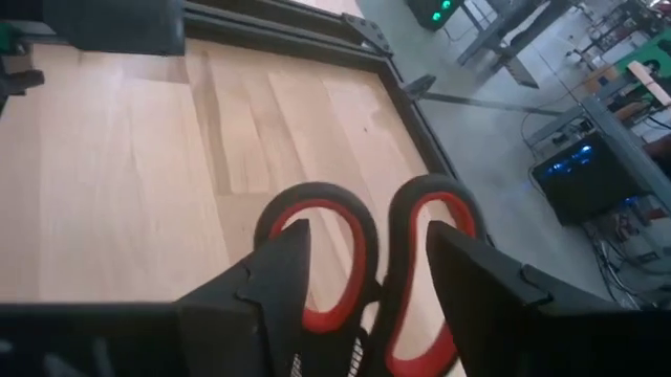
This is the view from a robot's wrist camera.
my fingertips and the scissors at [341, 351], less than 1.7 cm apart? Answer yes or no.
No.

